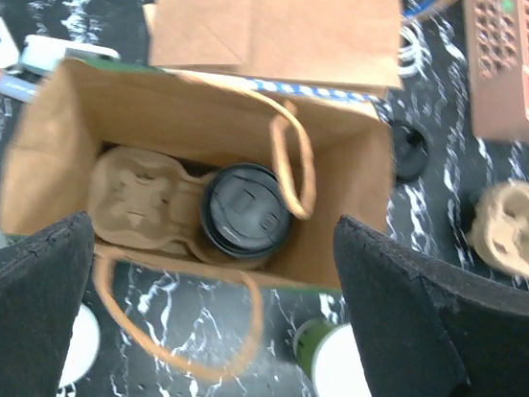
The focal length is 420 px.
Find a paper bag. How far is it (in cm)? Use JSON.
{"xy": [278, 6], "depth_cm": 52.5}
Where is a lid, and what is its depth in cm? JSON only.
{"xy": [247, 217], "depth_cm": 36.8}
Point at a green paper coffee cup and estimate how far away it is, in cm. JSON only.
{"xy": [326, 353], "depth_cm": 38.7}
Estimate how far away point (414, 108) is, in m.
0.57
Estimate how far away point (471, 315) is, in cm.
6.8
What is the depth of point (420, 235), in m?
0.54
